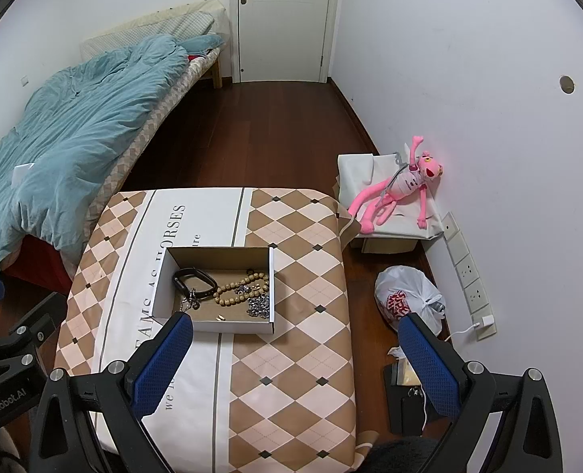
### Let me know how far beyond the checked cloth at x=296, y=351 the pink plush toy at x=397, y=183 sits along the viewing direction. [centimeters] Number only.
50.4

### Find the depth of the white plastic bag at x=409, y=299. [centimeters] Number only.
68.3

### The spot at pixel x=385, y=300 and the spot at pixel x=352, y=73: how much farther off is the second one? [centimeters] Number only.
77.8

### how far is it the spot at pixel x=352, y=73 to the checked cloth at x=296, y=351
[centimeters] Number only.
187.6

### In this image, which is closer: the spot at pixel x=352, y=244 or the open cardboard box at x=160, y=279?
open cardboard box at x=160, y=279

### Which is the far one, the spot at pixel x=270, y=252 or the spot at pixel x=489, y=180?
spot at pixel x=489, y=180

